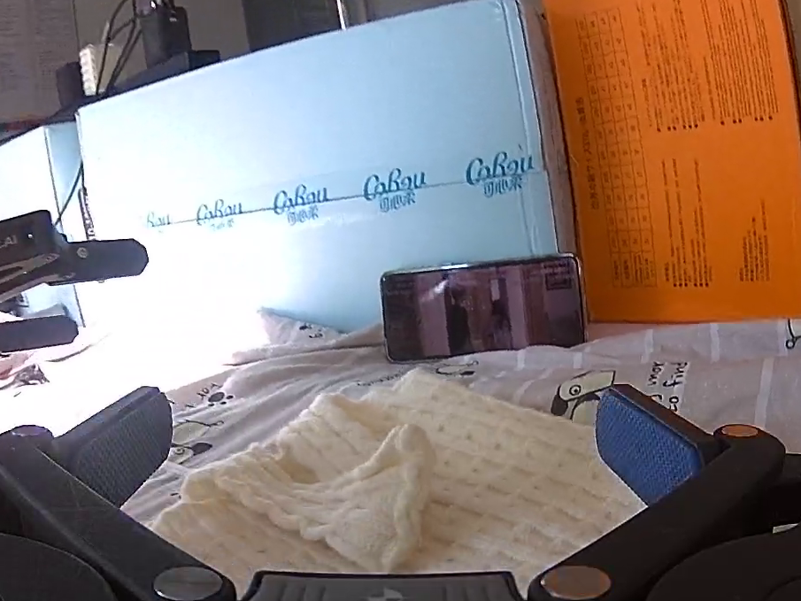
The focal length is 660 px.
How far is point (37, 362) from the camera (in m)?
0.588
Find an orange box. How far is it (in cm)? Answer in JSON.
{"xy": [677, 139], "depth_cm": 46.8}
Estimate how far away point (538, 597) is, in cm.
5.3
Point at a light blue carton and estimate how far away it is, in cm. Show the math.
Position in the image: (312, 122)
Endpoints: (290, 42), (358, 328)
Apparent size = √((358 − 290)² + (328 − 42)²) = 294 px
Actual size ≈ 25.2 cm
Distance = focal length × actual size ÷ apparent size = 660 × 25.2 ÷ 294 = 56.6 cm
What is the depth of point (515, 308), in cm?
50.0
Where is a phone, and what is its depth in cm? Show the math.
Position in the image: (485, 306)
Endpoints: (382, 318), (583, 298)
Apparent size = √((583 − 382)² + (318 − 298)²) = 202 px
Actual size ≈ 16.2 cm
Distance = focal length × actual size ÷ apparent size = 660 × 16.2 ÷ 202 = 52.9 cm
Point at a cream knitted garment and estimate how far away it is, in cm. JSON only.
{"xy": [402, 481], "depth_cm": 24.0}
